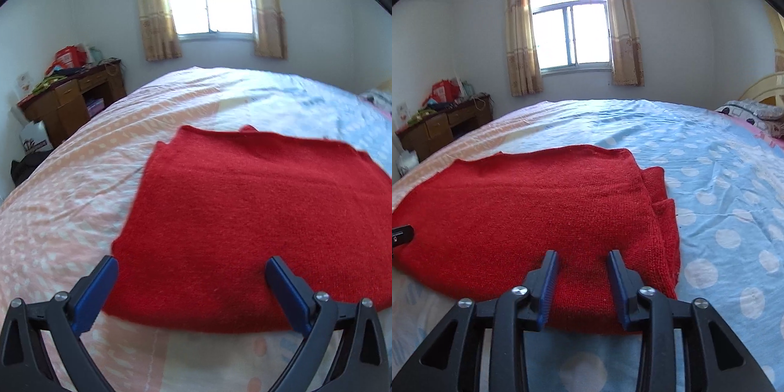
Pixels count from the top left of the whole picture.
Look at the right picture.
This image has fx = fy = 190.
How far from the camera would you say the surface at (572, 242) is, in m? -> 0.131 m
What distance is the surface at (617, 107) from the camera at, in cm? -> 79.7 cm
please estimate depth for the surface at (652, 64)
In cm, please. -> 154.1 cm
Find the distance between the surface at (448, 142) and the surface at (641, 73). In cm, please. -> 203.6 cm
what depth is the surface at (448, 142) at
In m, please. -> 1.348 m
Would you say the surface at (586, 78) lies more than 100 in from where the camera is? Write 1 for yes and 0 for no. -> 0
